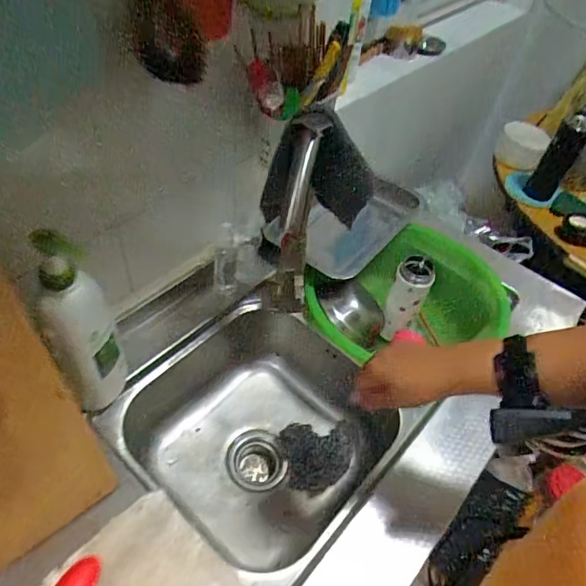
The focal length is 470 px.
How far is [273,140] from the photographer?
26.72 inches

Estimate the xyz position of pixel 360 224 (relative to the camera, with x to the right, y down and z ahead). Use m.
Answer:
(0.131, -0.132, 0.918)

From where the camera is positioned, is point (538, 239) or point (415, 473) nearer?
point (415, 473)

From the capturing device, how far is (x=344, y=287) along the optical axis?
2.687ft

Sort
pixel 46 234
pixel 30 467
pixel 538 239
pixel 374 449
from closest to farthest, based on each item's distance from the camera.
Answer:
1. pixel 46 234
2. pixel 30 467
3. pixel 374 449
4. pixel 538 239

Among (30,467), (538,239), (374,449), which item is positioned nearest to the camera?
(30,467)

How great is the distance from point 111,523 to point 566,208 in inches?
41.12

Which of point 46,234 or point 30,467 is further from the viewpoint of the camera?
point 30,467

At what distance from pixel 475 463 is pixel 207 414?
18.80 inches

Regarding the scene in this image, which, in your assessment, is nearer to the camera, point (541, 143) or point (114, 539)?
point (114, 539)

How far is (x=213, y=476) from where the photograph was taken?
78.5cm

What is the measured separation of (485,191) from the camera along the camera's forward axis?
3.450 feet

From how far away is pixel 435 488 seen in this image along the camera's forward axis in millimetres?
637

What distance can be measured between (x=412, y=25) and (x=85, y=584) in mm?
992

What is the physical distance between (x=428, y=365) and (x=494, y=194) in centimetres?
69.1

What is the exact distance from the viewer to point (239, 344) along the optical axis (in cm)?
87.7

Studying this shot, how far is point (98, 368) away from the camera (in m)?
0.580

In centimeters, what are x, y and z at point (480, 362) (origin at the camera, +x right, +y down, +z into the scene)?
(18.7, 7.0, 47.3)

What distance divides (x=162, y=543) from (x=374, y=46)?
0.867 m

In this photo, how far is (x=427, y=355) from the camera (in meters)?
0.496

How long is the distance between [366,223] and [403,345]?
43.9 cm

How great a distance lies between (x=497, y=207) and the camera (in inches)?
40.49

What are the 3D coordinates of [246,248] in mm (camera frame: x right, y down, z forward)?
(-79, -76, 802)
